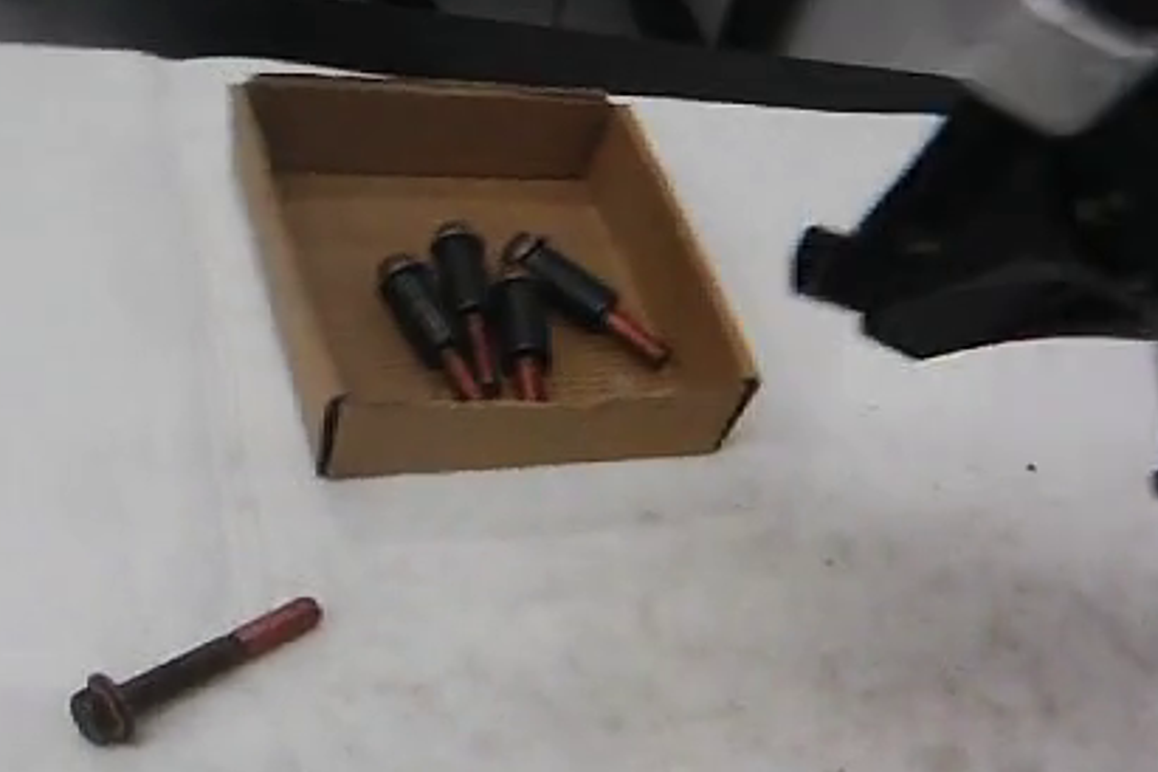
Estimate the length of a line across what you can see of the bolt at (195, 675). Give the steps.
Real span: about 6.6 cm
Edges: (77, 720), (301, 636)
Span in the image = sqrt((301 - 77)^2 + (720 - 636)^2) = 239 px
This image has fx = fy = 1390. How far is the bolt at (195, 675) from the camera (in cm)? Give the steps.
Depth = focal length * real span / span in the image = 1390 * 6.6 / 239 = 38.4 cm
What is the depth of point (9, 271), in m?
0.458
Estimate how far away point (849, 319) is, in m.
0.581
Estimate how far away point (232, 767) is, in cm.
38.2
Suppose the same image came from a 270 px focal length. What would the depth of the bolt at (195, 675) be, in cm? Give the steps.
Depth = focal length * real span / span in the image = 270 * 6.6 / 239 = 7.5 cm
